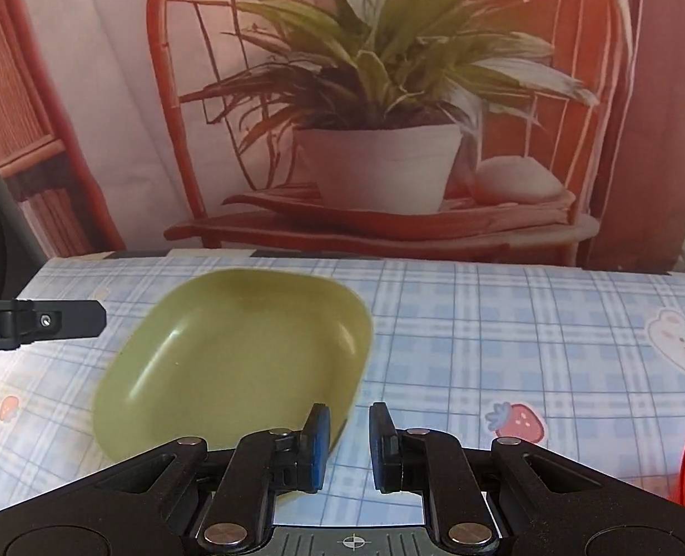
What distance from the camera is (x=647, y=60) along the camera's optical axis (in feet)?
0.805

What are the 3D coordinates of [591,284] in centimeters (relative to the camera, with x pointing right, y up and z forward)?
(18.2, -0.1, 26.6)

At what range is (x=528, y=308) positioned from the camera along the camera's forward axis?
256 mm

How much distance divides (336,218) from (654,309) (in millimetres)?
303

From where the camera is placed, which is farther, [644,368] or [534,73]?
[534,73]

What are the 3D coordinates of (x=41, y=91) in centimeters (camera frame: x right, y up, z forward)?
(-33.8, 22.0, 34.4)

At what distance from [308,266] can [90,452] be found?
21.2 centimetres

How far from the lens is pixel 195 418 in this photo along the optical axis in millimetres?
201

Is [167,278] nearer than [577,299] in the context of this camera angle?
No

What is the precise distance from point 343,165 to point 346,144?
2.2cm

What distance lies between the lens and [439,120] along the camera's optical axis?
0.333 metres

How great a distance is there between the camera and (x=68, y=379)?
0.263 metres

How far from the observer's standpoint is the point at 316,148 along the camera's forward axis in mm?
370

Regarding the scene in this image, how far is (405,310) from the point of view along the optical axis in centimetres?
27.2

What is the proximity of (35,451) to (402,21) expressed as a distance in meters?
0.419

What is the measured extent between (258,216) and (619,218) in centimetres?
38.2

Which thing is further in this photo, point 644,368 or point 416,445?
point 644,368

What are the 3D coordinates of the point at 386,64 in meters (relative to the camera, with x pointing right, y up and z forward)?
(0.035, 0.175, 0.307)

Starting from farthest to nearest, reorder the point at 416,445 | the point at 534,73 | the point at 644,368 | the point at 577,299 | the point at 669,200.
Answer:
the point at 669,200 > the point at 534,73 > the point at 577,299 > the point at 644,368 > the point at 416,445

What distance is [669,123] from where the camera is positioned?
27.6cm

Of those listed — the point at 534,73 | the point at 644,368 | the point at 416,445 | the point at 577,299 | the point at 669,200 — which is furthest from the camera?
the point at 669,200

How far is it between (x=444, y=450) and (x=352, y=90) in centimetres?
31.4

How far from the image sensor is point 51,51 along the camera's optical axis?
1.020 feet
